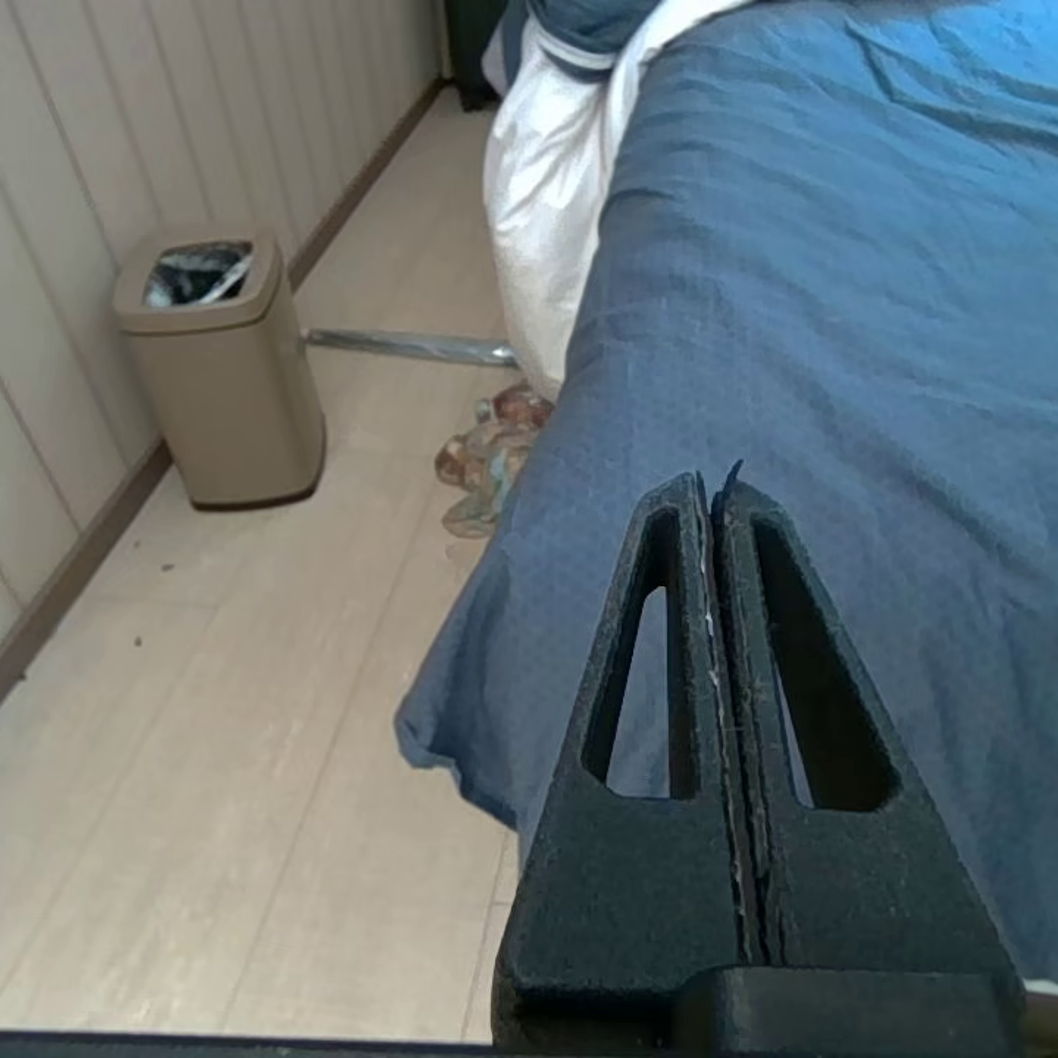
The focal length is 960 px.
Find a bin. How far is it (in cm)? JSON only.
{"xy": [206, 321], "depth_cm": 112.6}
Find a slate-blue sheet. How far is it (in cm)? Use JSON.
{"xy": [1029, 281], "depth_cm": 52.9}
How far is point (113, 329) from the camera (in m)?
1.25
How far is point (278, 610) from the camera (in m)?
1.22
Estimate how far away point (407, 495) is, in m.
1.36
